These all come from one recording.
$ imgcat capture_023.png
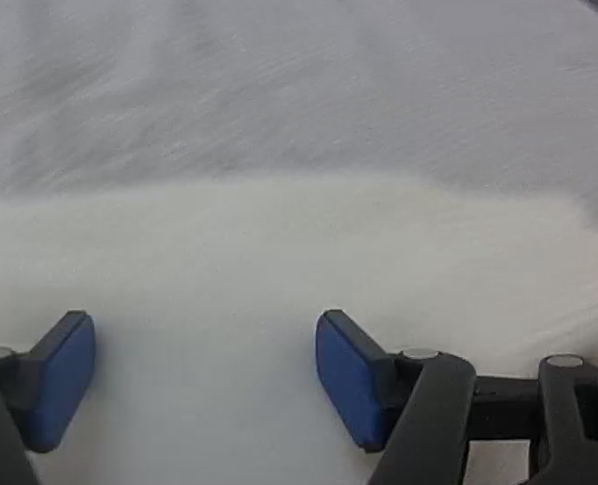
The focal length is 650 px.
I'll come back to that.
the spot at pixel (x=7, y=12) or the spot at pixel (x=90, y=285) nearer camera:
The spot at pixel (x=90, y=285)
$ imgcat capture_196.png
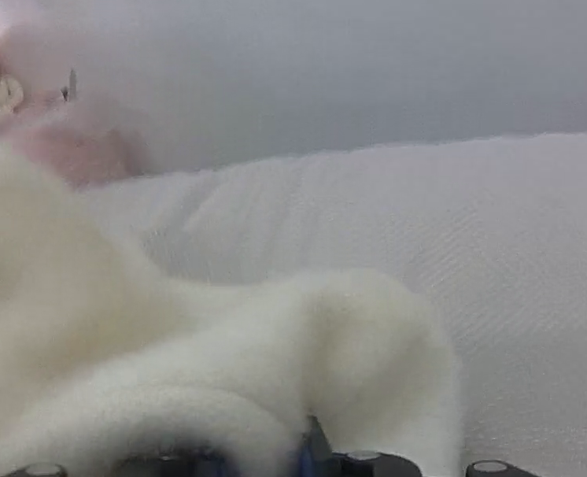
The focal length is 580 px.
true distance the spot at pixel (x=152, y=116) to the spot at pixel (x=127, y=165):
0.177 meters
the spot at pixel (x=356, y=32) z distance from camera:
1.334 meters
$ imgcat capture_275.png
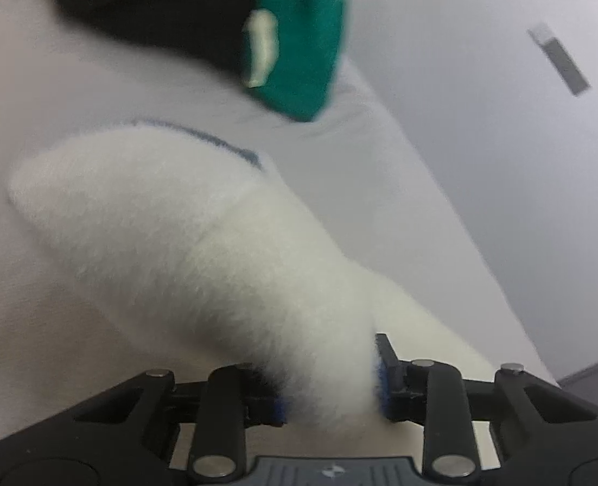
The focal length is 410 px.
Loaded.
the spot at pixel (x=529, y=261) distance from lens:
1.504 meters
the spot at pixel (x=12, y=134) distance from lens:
0.228 meters
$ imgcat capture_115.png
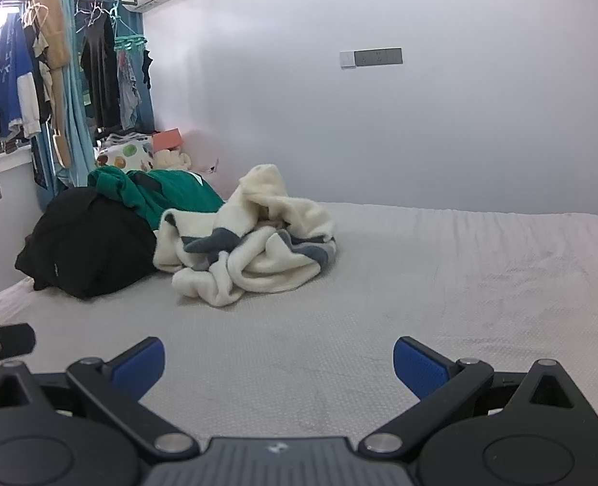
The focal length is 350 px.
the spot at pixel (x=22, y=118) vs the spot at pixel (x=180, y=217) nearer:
The spot at pixel (x=180, y=217)
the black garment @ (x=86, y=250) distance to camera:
0.661 meters
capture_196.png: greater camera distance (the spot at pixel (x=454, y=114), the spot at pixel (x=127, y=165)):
The spot at pixel (x=127, y=165)
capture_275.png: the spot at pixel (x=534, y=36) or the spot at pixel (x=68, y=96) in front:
The spot at pixel (x=68, y=96)
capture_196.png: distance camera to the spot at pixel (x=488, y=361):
0.311 meters
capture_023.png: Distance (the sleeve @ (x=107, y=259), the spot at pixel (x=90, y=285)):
0.009 meters
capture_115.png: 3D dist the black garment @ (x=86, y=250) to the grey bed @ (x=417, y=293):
0.659 meters
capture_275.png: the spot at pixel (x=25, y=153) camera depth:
0.231 meters
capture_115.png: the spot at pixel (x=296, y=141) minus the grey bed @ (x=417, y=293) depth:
1.356 meters
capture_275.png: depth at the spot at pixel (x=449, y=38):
1.352 meters
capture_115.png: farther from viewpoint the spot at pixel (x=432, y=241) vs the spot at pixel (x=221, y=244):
The spot at pixel (x=432, y=241)
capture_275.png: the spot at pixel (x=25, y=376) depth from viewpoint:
0.176 meters
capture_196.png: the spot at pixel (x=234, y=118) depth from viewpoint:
1.559 meters
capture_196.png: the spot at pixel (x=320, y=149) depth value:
1.532 meters
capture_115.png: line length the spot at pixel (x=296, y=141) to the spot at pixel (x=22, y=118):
1.410 meters
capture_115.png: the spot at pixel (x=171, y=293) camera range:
0.670 meters
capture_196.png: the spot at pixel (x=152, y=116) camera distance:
1.624 meters
